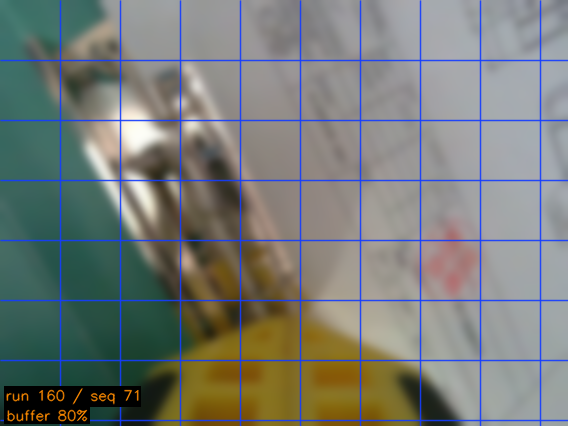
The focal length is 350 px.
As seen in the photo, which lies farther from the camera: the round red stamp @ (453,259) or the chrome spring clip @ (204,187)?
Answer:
the round red stamp
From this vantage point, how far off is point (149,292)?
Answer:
82 mm
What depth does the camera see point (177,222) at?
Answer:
79 mm
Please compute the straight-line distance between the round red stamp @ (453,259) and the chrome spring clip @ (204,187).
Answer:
76 mm
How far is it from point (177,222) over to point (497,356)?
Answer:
108 mm
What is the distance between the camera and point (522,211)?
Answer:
110 mm
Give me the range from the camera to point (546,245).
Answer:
114 mm
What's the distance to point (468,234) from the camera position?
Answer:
105 mm
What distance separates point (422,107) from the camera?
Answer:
98 mm
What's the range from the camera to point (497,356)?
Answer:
111 mm
